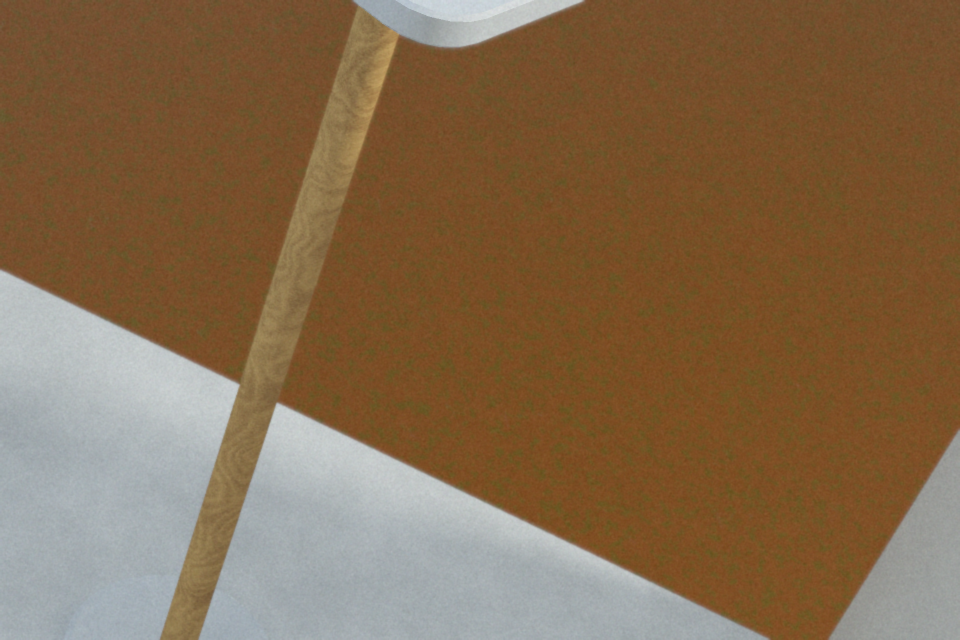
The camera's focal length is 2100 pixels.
### how far between the spot at (439, 61) and the spot at (413, 48)
1) 0.03 m
2) 0.02 m
1

### Depth of the spot at (920, 121) from the viewer?
1) 1.42 m
2) 2.71 m
3) 9.84 m
4) 5.16 m
2

### Estimate how far from the lens the spot at (314, 312) is.
1) 3.42 m
2) 1.25 m
3) 2.07 m
4) 0.76 m
3

### Does the spot at (180, 623) appear deeper in the image than the spot at (934, 324)?
1) No
2) Yes
1

